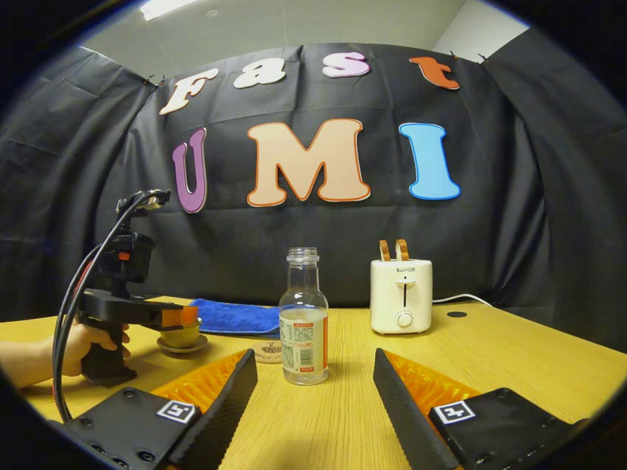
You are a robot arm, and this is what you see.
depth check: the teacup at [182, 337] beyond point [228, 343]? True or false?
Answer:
false
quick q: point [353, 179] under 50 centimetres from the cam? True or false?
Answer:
false
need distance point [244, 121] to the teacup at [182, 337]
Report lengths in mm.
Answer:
Roughly 791 millimetres.
